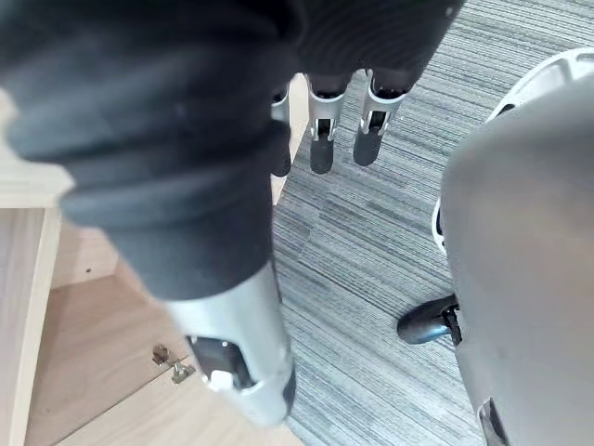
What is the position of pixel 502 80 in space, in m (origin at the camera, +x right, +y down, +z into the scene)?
(0.381, -0.273, 0.497)

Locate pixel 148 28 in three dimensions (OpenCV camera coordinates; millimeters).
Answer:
(-19, -27, 37)

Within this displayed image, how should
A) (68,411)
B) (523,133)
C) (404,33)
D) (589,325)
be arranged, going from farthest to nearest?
(68,411), (523,133), (589,325), (404,33)

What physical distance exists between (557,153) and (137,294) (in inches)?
34.92

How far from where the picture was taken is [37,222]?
0.930 feet

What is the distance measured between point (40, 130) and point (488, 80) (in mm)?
665

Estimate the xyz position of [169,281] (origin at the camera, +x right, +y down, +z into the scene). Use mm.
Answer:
(-23, 9, 54)

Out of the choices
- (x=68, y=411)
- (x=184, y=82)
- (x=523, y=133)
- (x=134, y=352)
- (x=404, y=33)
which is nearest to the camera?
(x=184, y=82)

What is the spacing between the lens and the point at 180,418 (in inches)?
21.68

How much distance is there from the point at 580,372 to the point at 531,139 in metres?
0.087

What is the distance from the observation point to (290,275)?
704 millimetres

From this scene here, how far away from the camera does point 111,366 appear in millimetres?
567

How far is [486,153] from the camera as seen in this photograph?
4.94 inches

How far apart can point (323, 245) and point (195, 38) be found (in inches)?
24.95

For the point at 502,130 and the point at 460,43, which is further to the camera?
the point at 460,43

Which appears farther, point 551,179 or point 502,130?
point 502,130

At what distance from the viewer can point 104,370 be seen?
0.554 meters

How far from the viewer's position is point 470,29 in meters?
0.509

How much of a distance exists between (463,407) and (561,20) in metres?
0.733

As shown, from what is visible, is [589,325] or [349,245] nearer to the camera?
[589,325]

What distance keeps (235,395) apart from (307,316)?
650 millimetres

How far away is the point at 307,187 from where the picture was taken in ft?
2.185

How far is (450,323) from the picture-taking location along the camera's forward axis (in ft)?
1.741
